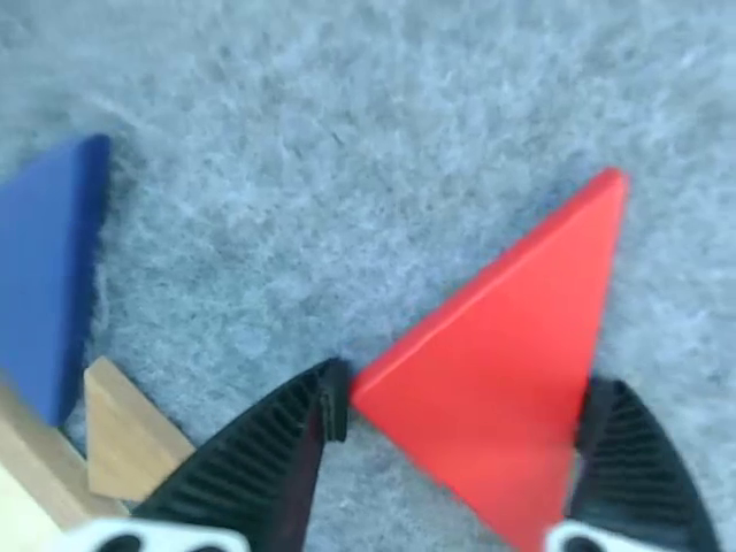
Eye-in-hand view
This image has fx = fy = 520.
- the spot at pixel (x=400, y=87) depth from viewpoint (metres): 0.092
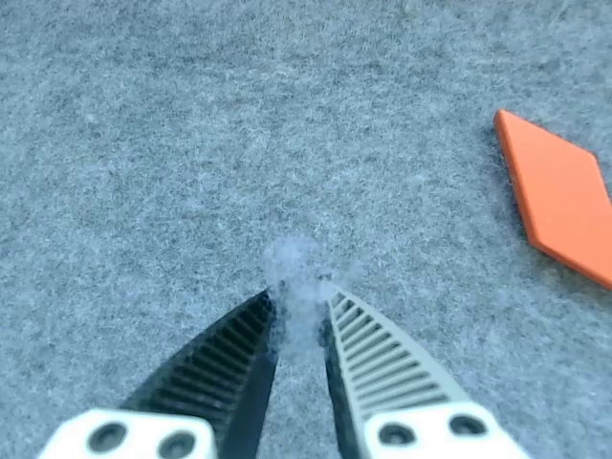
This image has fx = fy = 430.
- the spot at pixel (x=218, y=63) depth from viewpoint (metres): 0.187
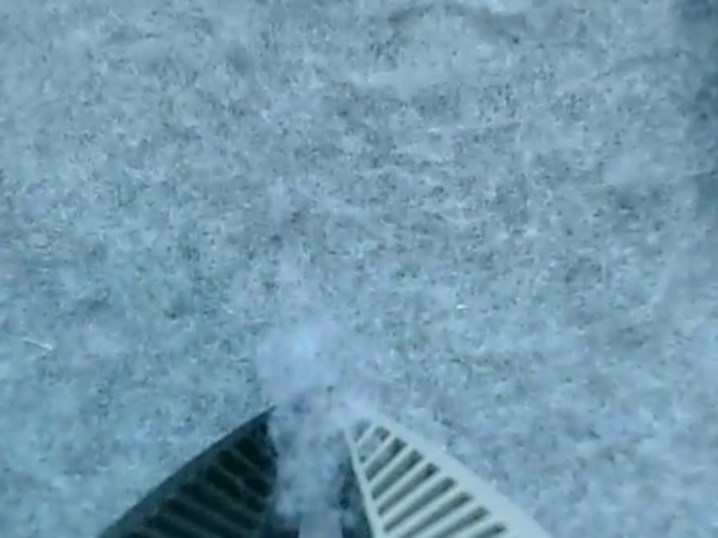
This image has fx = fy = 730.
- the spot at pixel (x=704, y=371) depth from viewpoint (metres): 0.126
